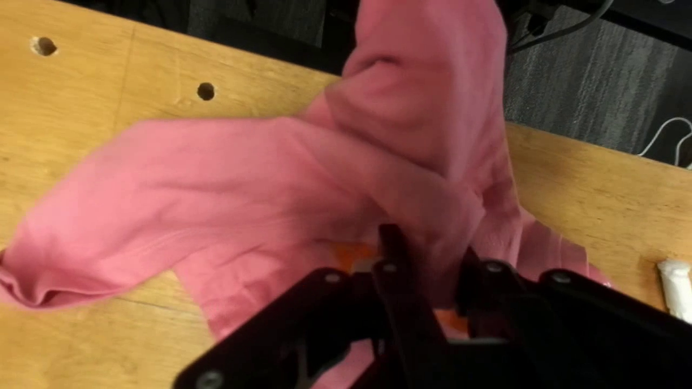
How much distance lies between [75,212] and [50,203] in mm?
12

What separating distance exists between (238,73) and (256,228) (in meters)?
0.081

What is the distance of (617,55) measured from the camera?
1074 millimetres

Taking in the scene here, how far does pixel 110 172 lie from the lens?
18.9 cm

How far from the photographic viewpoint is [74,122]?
202 mm

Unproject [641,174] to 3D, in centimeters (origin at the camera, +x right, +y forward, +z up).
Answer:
(16.7, 22.5, 1.3)

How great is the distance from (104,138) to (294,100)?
0.099 metres

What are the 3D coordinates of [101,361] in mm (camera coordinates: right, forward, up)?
(-130, 210, -87)

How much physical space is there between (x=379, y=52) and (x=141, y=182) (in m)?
0.126

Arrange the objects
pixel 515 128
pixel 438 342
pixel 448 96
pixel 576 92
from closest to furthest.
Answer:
pixel 438 342
pixel 448 96
pixel 515 128
pixel 576 92

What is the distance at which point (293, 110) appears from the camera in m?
0.208

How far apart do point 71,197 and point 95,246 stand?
0.026 meters

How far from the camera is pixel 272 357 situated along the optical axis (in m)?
0.088

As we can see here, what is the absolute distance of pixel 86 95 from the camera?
0.201 metres

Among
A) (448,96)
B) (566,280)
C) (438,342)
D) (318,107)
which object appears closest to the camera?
(438,342)

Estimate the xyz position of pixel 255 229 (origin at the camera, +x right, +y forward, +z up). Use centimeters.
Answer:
(-4.5, 19.4, -1.6)

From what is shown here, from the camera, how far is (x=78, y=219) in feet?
0.619

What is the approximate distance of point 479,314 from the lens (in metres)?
0.126

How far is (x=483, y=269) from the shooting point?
12.7cm

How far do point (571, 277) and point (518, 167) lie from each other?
0.110m

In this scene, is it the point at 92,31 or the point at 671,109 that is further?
the point at 671,109

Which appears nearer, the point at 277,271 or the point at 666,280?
the point at 277,271

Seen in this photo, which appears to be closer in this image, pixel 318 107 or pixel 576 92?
pixel 318 107
